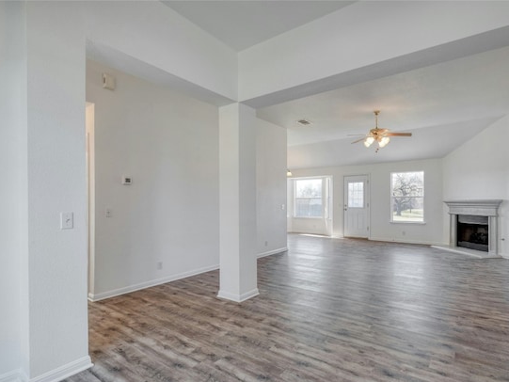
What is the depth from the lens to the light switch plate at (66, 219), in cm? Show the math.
Opposite edges: (67, 212), (67, 229)
Actual size across the line of sight ≈ 12.2 cm
Size in the image = 229 - 212 = 17 px
Focal length ≈ 280 px
Distance = focal length × actual size / size in the image = 280 × 12.2 / 17 = 200.9 cm
